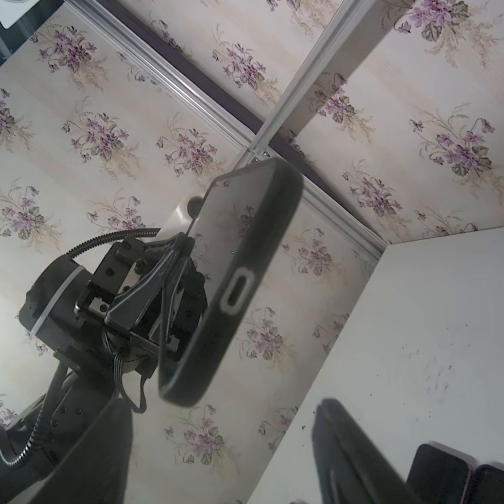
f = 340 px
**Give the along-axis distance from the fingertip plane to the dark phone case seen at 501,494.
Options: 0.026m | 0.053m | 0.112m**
0.112m

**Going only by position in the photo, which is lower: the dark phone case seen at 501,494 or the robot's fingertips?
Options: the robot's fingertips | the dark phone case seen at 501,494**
the dark phone case seen at 501,494

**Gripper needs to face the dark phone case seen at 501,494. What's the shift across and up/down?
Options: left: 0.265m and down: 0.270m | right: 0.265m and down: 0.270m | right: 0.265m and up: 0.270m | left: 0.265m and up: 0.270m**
right: 0.265m and down: 0.270m

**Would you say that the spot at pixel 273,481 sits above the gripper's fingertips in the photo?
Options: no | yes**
no

